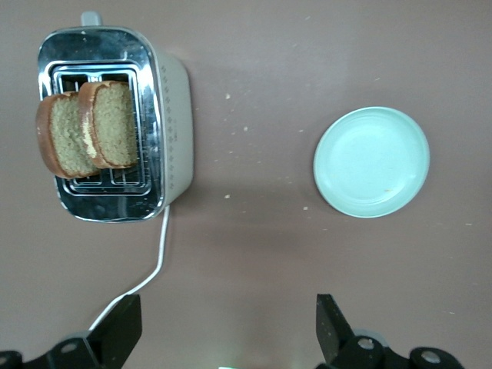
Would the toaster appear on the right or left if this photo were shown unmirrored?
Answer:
Left.
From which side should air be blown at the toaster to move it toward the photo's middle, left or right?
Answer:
Left.
